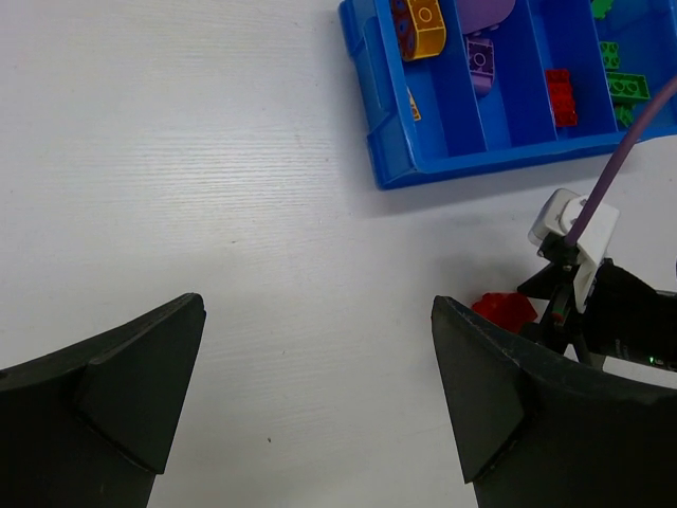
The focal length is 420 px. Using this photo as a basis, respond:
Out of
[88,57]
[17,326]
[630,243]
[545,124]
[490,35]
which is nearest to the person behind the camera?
[17,326]

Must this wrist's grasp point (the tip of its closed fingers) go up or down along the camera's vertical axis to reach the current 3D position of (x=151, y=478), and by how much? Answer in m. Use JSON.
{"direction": "down", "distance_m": 0.043}

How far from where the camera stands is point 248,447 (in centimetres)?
35.3

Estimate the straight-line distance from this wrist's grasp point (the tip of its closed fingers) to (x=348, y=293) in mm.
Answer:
240

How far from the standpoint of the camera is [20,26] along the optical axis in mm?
323

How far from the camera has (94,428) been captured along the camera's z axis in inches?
3.30

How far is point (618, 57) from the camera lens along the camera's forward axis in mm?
466

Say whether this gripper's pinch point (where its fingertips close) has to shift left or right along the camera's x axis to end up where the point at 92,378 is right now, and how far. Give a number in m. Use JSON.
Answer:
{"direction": "left", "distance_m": 0.043}

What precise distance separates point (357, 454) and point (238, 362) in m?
0.140

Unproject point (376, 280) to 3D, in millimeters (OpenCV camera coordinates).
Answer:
(43, 22, 396)

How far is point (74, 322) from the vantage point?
0.322 m

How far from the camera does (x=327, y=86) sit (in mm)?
394

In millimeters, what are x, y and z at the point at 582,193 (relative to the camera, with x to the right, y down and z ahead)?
(292, -75, 477)

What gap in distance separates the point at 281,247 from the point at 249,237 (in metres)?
0.030

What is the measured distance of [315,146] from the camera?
38.7 centimetres

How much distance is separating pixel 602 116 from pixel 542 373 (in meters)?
0.456

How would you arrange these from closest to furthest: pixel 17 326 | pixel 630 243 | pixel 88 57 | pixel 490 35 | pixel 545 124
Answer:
pixel 17 326
pixel 88 57
pixel 545 124
pixel 490 35
pixel 630 243

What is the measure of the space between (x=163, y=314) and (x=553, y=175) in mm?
471

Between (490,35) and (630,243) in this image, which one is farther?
(630,243)

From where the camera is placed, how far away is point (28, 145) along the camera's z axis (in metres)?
0.320

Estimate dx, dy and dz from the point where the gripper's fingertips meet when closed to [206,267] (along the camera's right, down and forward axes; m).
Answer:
(-0.100, -0.009, 0.203)

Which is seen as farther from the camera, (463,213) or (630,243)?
(630,243)

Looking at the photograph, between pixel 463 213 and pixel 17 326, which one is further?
pixel 463 213

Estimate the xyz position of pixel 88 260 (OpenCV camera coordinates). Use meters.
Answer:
(-0.192, 0.002, 0.327)

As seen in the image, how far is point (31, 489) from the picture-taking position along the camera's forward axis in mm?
70

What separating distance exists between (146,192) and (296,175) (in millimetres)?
129

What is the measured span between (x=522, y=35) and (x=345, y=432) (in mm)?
421
